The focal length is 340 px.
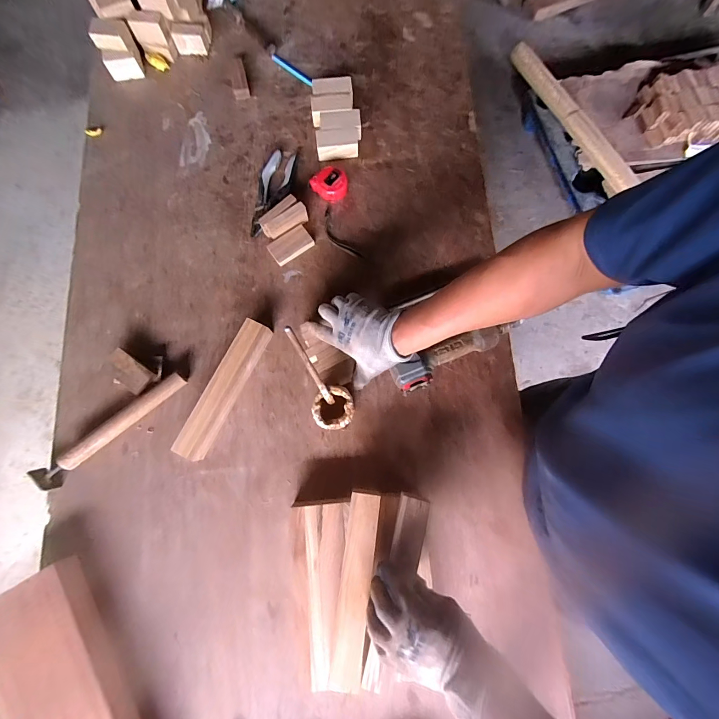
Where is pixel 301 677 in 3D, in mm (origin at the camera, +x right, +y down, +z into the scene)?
(-86, 471, 506)

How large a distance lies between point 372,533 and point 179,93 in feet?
3.088

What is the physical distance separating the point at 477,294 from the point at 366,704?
61.9 centimetres

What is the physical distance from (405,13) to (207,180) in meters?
0.595

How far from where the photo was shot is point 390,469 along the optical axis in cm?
59.0

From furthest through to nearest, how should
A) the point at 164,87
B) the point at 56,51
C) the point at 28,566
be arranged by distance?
1. the point at 56,51
2. the point at 28,566
3. the point at 164,87

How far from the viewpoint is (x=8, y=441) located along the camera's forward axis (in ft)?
4.169

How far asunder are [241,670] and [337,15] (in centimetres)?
129.5

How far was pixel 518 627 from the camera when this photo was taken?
0.541 metres

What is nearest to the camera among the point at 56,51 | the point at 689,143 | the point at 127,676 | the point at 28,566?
the point at 127,676

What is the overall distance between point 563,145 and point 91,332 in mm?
1753

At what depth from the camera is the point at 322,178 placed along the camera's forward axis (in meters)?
0.669

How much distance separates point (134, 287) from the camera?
63.9 centimetres

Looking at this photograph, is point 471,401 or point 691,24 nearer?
point 471,401

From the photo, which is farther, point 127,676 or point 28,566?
point 28,566

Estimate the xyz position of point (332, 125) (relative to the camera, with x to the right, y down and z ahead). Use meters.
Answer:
(-0.054, -0.466, 0.681)

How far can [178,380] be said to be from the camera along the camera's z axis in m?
0.595

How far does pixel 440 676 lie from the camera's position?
39.9 cm

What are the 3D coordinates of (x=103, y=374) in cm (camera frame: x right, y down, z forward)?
(-45.1, 2.7, 60.3)

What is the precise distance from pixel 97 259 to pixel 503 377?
2.591ft

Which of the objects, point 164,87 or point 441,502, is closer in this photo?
point 441,502

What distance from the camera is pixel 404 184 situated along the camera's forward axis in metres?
0.697

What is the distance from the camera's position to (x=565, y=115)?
141.2 cm
